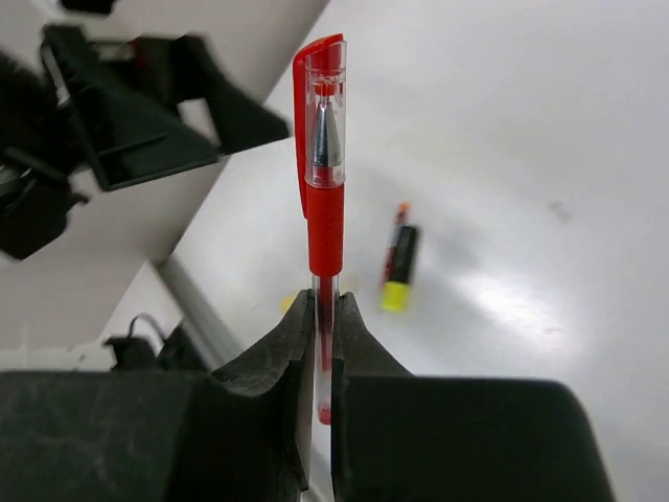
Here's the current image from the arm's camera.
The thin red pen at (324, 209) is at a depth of 0.116 m.
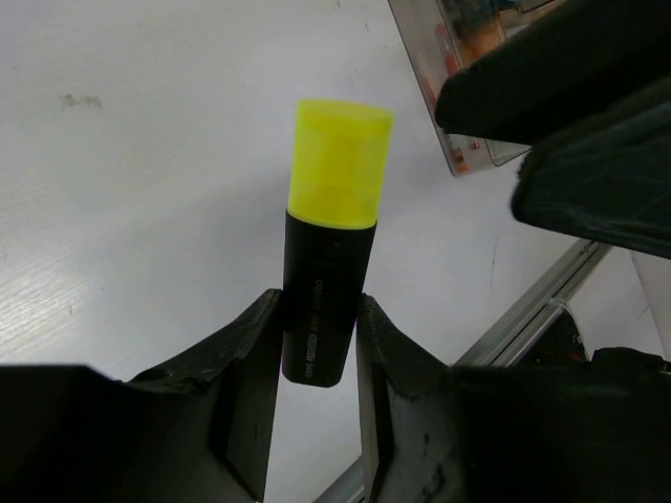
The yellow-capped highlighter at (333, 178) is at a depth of 0.112 m.
